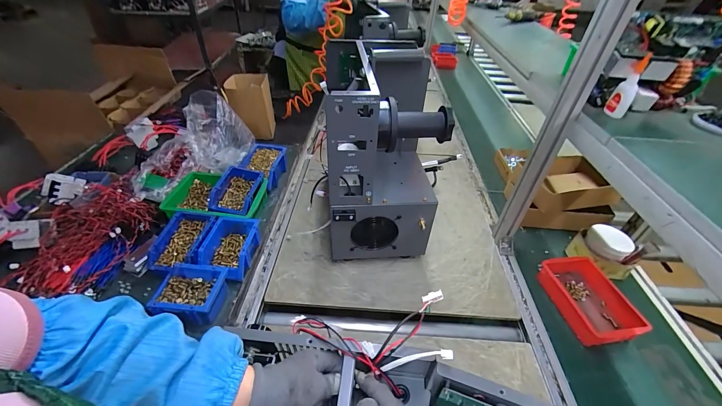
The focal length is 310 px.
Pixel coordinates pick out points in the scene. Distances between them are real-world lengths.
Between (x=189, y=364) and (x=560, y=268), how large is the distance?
2.715 ft

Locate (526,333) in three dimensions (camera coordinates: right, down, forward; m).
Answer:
(0.367, 0.290, 0.681)

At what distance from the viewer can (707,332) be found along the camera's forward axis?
901 mm

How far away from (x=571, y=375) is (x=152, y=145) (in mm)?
1434

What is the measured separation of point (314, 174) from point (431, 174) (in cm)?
41.0

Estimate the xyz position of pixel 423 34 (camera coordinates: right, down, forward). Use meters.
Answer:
(0.237, -0.641, 1.169)

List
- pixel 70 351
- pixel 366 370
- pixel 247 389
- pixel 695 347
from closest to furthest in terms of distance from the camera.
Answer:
pixel 70 351 → pixel 247 389 → pixel 366 370 → pixel 695 347

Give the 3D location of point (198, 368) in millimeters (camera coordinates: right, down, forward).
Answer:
(-156, 159, 294)

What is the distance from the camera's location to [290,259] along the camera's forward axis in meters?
0.809

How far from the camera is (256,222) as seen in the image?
77.7 centimetres

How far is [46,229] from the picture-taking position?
0.745 m

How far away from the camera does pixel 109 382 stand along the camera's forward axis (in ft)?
0.881

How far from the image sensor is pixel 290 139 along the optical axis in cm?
133.4

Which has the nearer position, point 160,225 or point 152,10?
point 160,225

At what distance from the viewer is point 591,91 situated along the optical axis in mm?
617

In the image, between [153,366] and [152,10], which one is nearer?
[153,366]

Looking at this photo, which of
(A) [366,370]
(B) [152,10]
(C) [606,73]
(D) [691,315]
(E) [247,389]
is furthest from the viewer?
(B) [152,10]

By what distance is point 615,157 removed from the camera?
53.6 centimetres

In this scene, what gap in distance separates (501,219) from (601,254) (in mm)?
246

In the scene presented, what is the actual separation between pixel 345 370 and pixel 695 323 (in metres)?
1.167

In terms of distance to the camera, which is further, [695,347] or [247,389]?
[695,347]

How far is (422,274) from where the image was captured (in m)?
0.796

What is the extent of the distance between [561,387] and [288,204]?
820 millimetres
